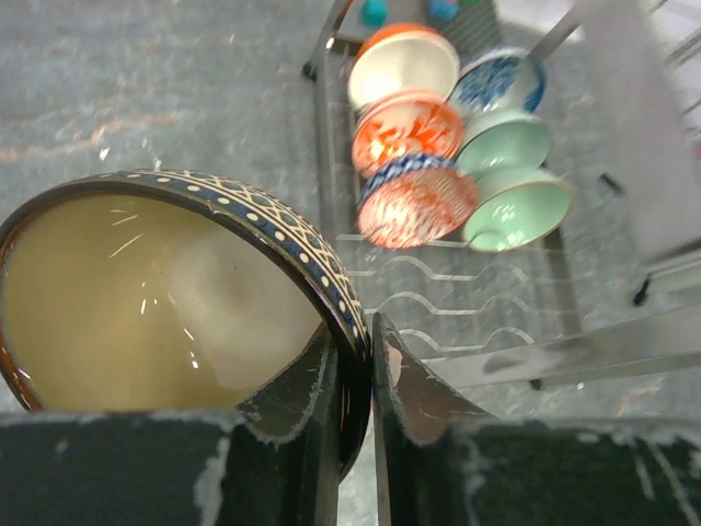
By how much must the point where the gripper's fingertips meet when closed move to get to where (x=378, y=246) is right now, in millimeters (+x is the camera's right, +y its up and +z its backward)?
(30, 38, -383)

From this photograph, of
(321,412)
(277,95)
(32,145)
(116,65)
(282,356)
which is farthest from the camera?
(277,95)

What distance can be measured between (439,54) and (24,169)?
404mm

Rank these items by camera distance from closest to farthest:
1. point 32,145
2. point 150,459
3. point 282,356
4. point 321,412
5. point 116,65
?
point 150,459, point 321,412, point 282,356, point 32,145, point 116,65

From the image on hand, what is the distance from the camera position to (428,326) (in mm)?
525

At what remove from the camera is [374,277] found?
0.52m

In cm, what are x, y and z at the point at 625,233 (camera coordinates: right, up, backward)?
(41.6, 4.4, -69.8)

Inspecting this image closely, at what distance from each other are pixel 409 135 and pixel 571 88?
42.8 cm

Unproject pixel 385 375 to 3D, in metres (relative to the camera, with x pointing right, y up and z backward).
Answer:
(0.007, -0.022, -0.093)

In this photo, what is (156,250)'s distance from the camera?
16.7 cm

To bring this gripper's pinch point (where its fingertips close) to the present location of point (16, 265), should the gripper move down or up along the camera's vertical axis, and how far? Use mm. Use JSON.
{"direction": "up", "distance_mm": 18}

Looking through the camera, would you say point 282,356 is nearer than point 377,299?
Yes

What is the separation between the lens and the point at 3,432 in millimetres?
34

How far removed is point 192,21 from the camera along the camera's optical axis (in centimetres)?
53.6

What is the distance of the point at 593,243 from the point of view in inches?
26.22

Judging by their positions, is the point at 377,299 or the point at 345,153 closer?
the point at 377,299

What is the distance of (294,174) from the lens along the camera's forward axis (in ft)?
1.71

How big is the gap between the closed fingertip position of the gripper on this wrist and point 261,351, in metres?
0.05

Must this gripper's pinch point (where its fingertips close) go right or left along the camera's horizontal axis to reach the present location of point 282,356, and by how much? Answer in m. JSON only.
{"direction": "left", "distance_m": 0.027}

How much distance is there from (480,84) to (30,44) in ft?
1.58

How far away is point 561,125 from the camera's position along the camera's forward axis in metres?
0.72

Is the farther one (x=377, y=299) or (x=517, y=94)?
(x=517, y=94)

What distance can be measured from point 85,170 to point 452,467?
0.49m

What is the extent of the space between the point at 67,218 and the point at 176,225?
0.03 metres

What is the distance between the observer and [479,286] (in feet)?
1.86

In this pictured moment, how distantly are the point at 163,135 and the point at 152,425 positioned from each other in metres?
0.50

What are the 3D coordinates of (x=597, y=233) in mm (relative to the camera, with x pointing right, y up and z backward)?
(359, 42, -675)
